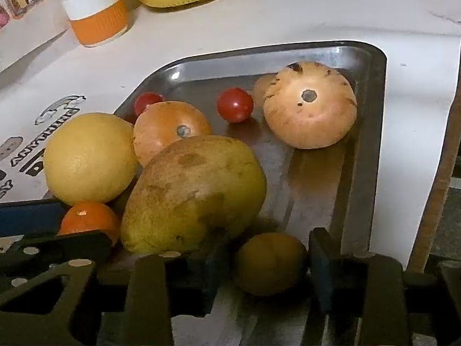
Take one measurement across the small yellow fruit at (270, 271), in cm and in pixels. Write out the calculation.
Real size ≈ 2.4 cm
Edge pixels: (270, 232), (270, 296)
Size in the image = 296 − 232 = 64 px
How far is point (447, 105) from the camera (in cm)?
24.3
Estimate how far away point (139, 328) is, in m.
0.063
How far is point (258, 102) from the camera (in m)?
0.268
